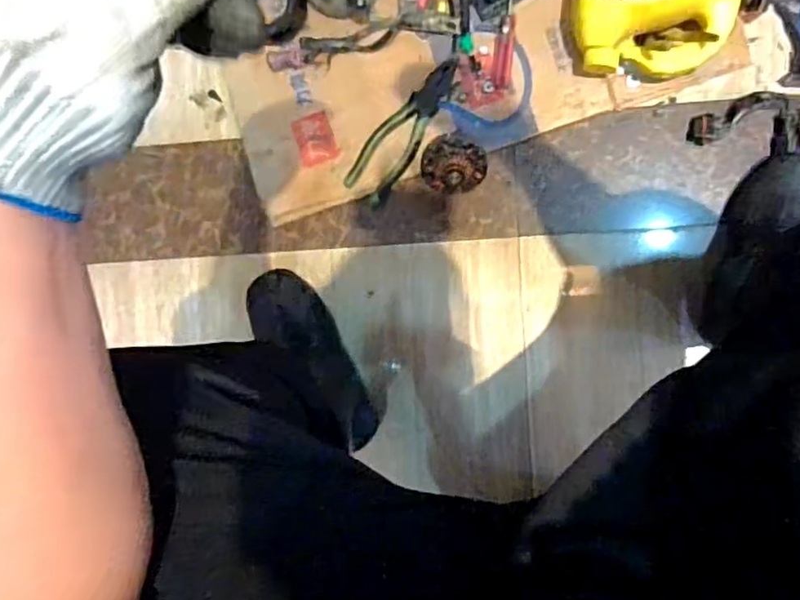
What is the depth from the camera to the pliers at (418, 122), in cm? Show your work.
Edge pixels: (442, 61), (353, 185)
True size parallel to the image plane ≈ 18.8 cm
Size in the image = √((442 - 353)² + (185 - 61)²) = 153 px
Focal length ≈ 630 px
Depth = focal length · true size / size in the image = 630 · 18.8 / 153 = 77.4 cm
